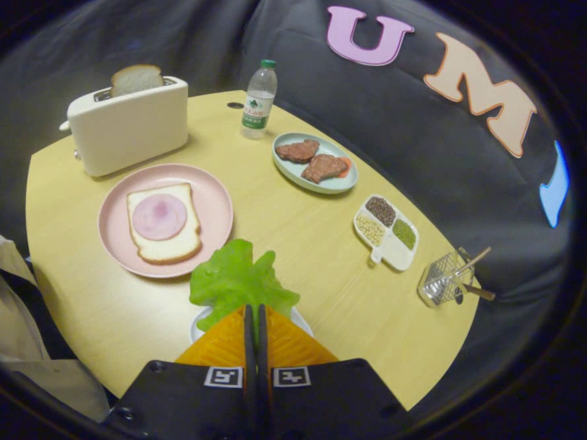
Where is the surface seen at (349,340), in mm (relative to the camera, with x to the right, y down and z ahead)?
(95, 212, 282)

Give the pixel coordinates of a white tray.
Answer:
(198,324)

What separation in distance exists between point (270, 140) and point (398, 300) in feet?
1.65

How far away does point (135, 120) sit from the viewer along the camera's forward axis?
24.7 cm

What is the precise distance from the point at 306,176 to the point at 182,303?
0.35 meters

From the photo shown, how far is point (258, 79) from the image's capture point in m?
0.35

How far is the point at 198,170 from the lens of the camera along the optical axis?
32.7 cm

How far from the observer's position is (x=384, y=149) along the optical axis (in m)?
0.64

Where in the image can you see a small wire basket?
(442, 284)

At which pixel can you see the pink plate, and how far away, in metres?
(217, 198), 0.324 metres

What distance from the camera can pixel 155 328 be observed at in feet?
0.64

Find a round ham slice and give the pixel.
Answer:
(159, 216)

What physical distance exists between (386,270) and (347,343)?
0.18 m

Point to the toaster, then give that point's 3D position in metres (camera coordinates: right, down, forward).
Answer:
[128, 126], at (-0.259, -0.181, 0.244)

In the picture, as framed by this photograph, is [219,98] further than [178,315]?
Yes

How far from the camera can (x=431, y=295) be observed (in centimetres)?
35.9

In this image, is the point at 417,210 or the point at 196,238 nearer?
the point at 196,238

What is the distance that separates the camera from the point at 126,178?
27.0 centimetres

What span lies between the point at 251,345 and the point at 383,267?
1.181 feet

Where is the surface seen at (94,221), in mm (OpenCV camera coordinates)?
(-314, 2, 240)

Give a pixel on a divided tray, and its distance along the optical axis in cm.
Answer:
(392,258), 38.6 cm

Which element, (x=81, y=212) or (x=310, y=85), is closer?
(x=81, y=212)

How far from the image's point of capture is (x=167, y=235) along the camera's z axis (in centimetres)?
24.9
